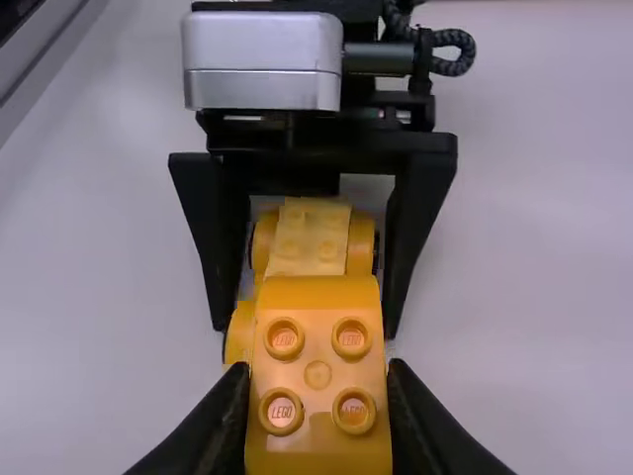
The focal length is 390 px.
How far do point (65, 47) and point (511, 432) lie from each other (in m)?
0.424

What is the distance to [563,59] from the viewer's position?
11.75 inches

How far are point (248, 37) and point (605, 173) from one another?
0.234 m

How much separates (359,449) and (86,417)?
0.141m

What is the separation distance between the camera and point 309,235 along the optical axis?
155 mm

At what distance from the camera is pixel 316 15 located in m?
0.094

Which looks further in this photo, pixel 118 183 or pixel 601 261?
pixel 118 183

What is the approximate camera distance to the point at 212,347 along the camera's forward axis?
18.1 cm

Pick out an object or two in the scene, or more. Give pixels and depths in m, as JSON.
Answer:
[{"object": "rounded yellow four-stud plastic block", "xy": [316, 397], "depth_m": 0.086}]

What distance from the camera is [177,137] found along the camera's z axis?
267 mm

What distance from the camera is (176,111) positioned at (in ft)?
0.926

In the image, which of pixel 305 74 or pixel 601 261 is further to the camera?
pixel 601 261

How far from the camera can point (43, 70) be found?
0.309 metres

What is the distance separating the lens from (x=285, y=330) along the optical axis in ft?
0.309

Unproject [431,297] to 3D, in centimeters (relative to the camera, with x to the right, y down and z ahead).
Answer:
(5.6, 2.7, 19.0)

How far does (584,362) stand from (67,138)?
336 mm

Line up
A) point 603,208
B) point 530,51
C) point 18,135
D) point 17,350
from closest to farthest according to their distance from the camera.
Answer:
point 17,350 → point 603,208 → point 18,135 → point 530,51

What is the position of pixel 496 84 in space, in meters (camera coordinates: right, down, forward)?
(0.132, -0.116, 0.284)
